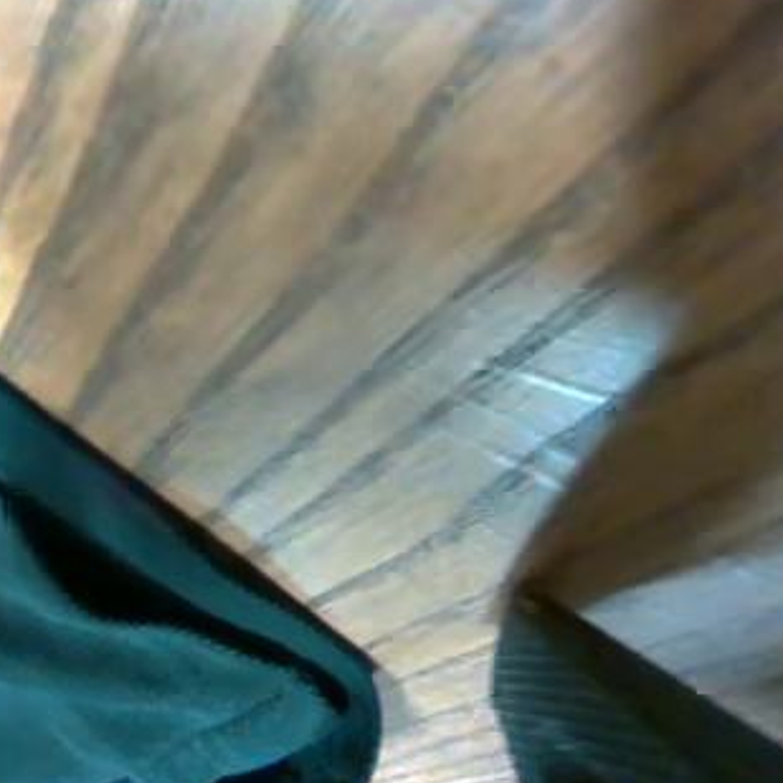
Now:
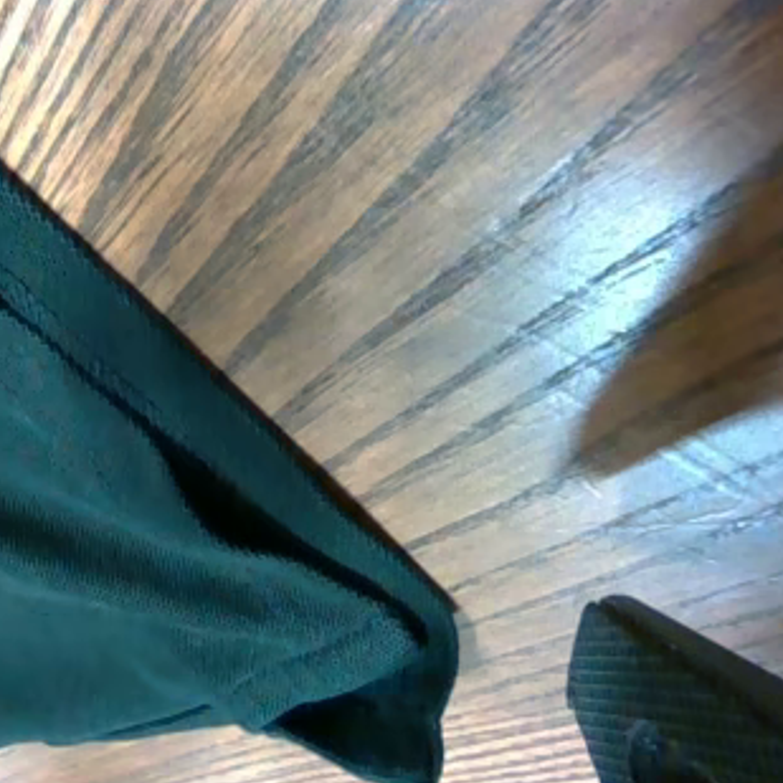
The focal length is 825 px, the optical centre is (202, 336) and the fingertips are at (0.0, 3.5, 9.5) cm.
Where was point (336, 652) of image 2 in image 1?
[250, 723]
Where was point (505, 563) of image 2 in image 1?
[419, 618]
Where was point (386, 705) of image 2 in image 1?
[311, 778]
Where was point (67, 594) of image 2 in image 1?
out of view
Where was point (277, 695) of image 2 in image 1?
[198, 768]
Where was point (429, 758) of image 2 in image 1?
out of view
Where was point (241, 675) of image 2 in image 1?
[158, 748]
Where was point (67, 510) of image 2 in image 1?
out of view
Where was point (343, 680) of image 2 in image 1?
[263, 751]
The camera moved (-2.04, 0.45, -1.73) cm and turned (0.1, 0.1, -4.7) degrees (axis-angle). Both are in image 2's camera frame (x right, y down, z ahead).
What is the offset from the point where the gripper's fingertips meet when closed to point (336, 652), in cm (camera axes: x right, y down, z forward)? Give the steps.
Match in image 1: (250, 723)
Lens distortion: small
Without the rotation = (250, 723) rotated by (-0.1, -0.1, 4.7) degrees = (217, 727)
Parallax in x = 217 − 336 = -119 px
Pixels from centre = 217 − 202 = 15 px
Depth = (focal length × move right − pixels from centre × move ahead) ÷ parallax = (825 × (-2.04) − 15 × (-1.73)) ÷ (-119) = (-1683 − (-25.95)) ÷ (-119) = -1657.05 ÷ (-119) = 13.9 cm
Right of the camera = (x − centre x) × depth ÷ focal length = (336 − 202) × 13.9 ÷ 825 = 2.3 cm
Down from the camera = (y − centre y) × depth ÷ focal length = (652 − 336) × 13.9 ÷ 825 = 5.3 cm
From the fingertips = (right, down, depth) − fingertips = (2.3, 5.3, 13.9) − (0.0, 3.5, 9.5) = (2.3, 1.8, 4.4) cm
If I closed now, would that point be between the fingertips? no
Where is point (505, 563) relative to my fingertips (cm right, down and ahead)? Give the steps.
Match in image 1: (419, 618)
Lens distortion: small
Without the rotation = (419, 618) rotated by (-0.1, -0.1, 4.7) degrees = (394, 636)
Parallax in x = 394 − 505 = -111 px
Pixels from centre = 394 − 202 = 192 px
Depth = (focal length × move right − pixels from centre × move ahead) ÷ parallax = (825 × (-2.04) − 192 × (-1.73)) ÷ (-111) = (-1683 − (-332.16)) ÷ (-111) = -1350.84 ÷ (-111) = 12.2 cm
Right of the camera = (x − centre x) × depth ÷ focal length = (505 − 202) × 12.2 ÷ 825 = 4.5 cm
Down from the camera = (y − centre y) × depth ÷ focal length = (563 − 336) × 12.2 ÷ 825 = 3.4 cm
From the fingertips = (right, down, depth) − fingertips = (4.5, 3.4, 12.2) − (0.0, 3.5, 9.5) = (4.5, -0.1, 2.7) cm
If I closed now, would that point be between the fingertips? no
